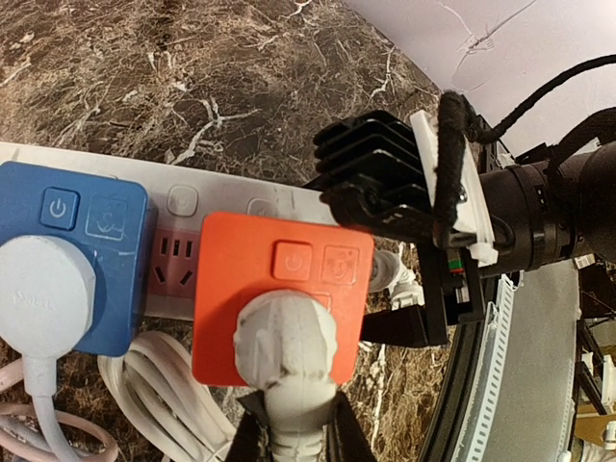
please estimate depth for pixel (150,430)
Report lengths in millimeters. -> 140
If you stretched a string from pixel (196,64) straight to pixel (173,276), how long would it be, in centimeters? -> 22.5
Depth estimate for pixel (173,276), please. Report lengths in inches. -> 5.7
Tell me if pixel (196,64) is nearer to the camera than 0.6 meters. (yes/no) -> yes
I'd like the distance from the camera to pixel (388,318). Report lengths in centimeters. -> 15.1
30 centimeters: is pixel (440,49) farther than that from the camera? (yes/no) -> yes
